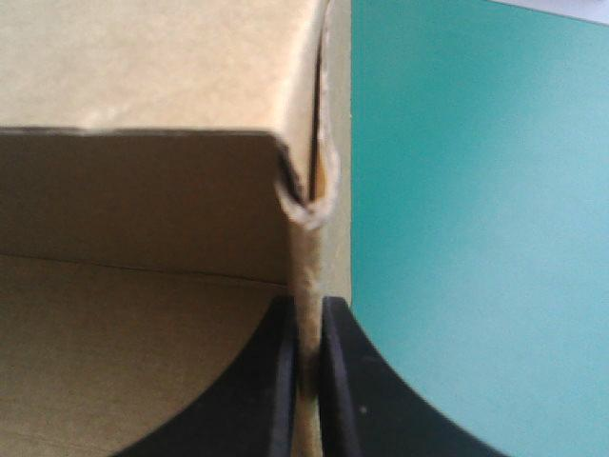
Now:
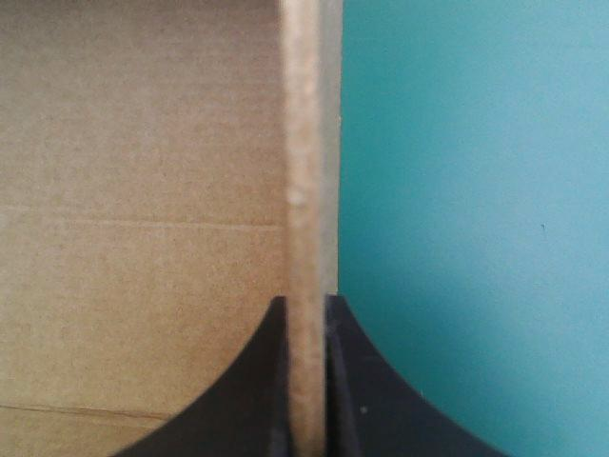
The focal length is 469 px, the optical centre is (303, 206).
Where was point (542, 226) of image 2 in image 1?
out of view
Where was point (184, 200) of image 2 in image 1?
out of view
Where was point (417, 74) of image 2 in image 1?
out of view
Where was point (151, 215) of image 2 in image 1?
out of view
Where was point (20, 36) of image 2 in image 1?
out of view
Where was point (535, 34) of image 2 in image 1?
out of view
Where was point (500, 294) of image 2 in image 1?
out of view
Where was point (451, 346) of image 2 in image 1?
out of view
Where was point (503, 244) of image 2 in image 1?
out of view
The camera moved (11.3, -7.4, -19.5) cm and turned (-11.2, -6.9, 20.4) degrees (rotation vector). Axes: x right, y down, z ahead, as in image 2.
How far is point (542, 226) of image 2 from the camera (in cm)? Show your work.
In image 1: out of view, so can't triangulate
Estimated depth: about 36.5 cm
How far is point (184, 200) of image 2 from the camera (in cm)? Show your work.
In image 1: out of view, so can't triangulate
Estimated depth: about 17.8 cm
